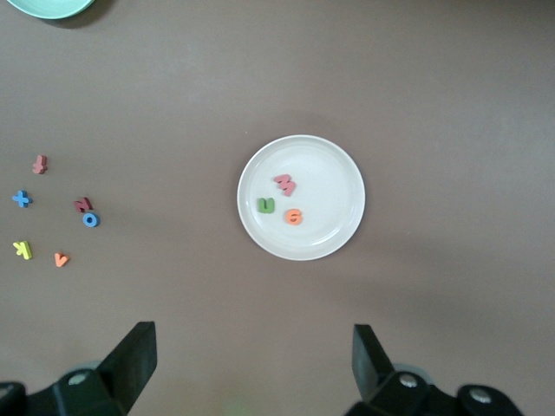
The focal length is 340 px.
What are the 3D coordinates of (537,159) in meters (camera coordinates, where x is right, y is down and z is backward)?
(0.388, -0.076, -0.501)

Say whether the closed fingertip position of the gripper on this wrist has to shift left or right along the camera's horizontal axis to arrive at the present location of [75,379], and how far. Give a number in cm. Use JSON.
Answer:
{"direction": "left", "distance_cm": 5.3}

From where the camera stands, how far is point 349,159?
50.5 centimetres

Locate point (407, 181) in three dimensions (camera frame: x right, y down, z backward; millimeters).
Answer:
(200, -44, -526)

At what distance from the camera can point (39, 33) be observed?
1.762 feet

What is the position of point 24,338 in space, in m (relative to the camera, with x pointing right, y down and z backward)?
(-0.501, 0.254, -0.653)

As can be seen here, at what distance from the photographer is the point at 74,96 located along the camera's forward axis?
1.807 feet

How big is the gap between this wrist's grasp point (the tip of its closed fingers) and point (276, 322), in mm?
452

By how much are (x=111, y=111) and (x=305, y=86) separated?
32.1 centimetres

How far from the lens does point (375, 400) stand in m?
0.096

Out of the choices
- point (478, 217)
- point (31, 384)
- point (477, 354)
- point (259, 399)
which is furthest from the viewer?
point (31, 384)

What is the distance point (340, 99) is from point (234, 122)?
0.169 meters

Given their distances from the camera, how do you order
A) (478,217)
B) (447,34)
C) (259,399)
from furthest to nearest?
(259,399), (478,217), (447,34)

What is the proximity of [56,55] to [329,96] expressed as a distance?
0.446 meters

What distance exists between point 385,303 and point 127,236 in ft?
1.515

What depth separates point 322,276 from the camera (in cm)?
56.9

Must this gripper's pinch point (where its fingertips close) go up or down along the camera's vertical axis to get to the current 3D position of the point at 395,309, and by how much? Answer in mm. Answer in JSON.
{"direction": "down", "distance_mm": 111}

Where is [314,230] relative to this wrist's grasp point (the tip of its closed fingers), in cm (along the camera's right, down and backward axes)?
(6.7, -2.4, -38.7)

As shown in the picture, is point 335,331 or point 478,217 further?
point 335,331

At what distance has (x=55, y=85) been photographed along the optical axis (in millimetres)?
550

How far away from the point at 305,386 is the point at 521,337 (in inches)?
14.80

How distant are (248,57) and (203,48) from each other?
0.237 feet

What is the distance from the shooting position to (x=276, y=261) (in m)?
0.572

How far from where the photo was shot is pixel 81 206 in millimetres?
582

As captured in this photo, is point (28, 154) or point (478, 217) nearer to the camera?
point (478, 217)

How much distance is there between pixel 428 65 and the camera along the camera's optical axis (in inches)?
19.33
